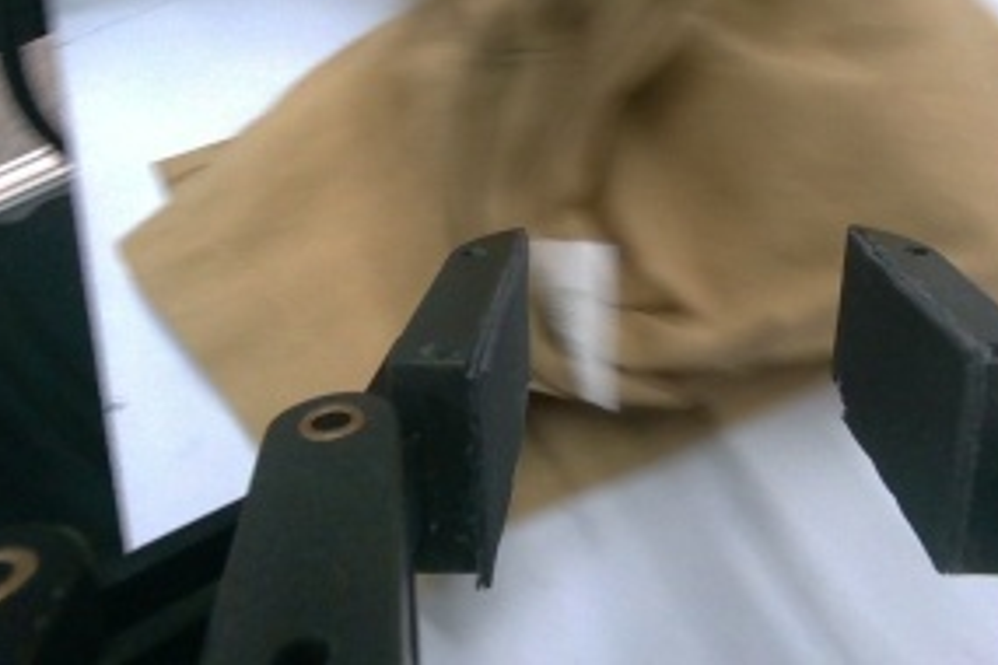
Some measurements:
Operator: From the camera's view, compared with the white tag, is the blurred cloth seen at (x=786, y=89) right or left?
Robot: right
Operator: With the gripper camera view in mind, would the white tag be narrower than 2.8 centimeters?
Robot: yes
